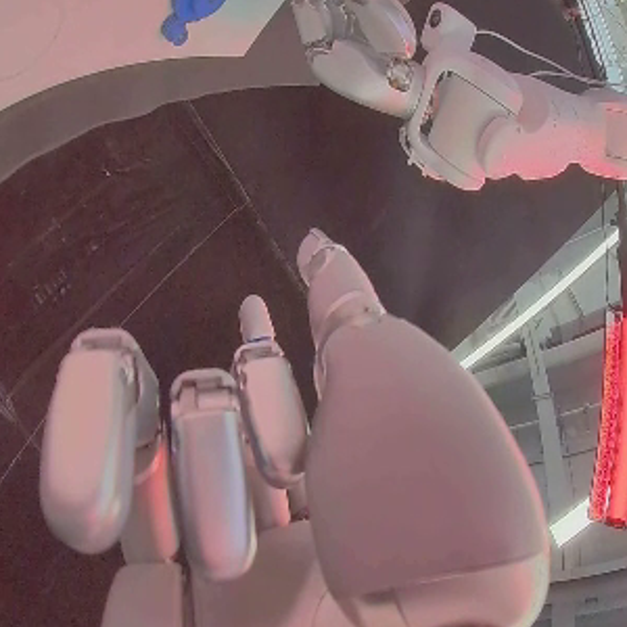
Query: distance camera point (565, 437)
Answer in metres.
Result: About 1.950 m from the camera.
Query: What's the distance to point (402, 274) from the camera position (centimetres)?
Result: Roughly 117.5 cm from the viewpoint.
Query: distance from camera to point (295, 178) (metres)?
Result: Roughly 0.975 m from the viewpoint.
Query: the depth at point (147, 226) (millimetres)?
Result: Depth: 729 mm.
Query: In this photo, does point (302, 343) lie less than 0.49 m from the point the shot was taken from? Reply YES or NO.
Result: NO
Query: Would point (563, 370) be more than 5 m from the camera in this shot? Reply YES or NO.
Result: NO
